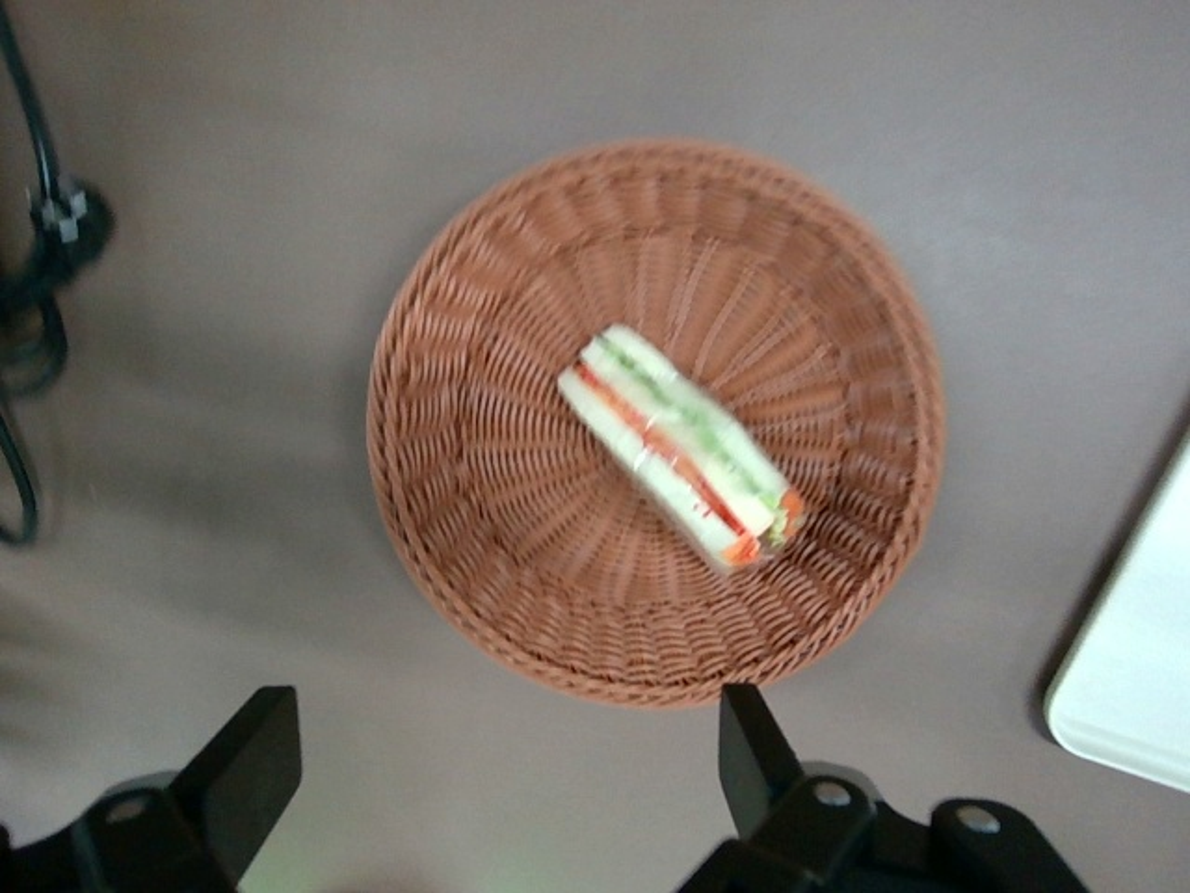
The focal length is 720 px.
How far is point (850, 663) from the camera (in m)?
0.449
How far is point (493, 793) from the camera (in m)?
0.487
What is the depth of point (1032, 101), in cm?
36.8
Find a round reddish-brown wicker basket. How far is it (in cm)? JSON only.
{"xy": [484, 560], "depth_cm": 41.8}
